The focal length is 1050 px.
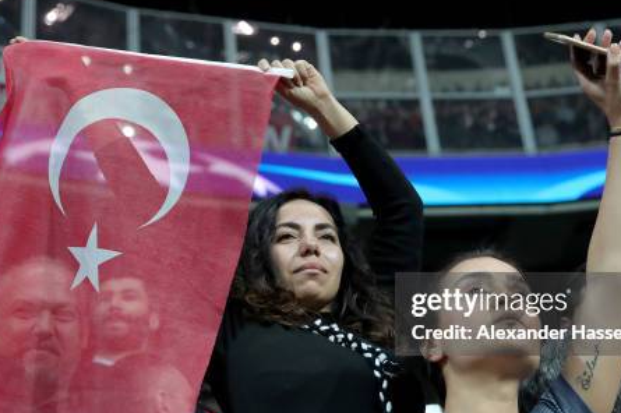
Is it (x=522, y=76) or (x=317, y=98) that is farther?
(x=522, y=76)

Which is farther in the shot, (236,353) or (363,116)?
(363,116)

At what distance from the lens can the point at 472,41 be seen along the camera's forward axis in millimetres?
10689

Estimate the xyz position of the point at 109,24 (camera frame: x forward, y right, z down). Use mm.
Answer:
(9612, -1828, -1656)

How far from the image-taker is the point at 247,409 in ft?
6.14

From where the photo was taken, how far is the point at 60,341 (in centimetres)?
187

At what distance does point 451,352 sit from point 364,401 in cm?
25

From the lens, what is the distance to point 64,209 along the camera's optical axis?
6.50ft

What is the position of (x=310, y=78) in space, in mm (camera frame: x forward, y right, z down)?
(2165, 0, -262)

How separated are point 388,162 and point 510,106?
26.5ft

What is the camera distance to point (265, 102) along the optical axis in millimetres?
2142

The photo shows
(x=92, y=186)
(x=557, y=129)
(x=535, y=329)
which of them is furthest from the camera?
(x=557, y=129)

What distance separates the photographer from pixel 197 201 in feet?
6.56

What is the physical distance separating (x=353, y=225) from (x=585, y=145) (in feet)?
7.77

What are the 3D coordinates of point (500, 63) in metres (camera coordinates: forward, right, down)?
(10.41, 1.88, -1.41)

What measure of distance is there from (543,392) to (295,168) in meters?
6.69

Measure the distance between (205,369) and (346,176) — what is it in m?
6.81

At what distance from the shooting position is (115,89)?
2102 mm

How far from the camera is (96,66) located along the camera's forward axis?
2.12 metres

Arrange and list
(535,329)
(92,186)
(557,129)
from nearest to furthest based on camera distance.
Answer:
(535,329) → (92,186) → (557,129)

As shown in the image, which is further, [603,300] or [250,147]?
[250,147]

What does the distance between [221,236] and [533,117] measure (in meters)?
8.20

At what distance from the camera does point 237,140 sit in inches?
82.5
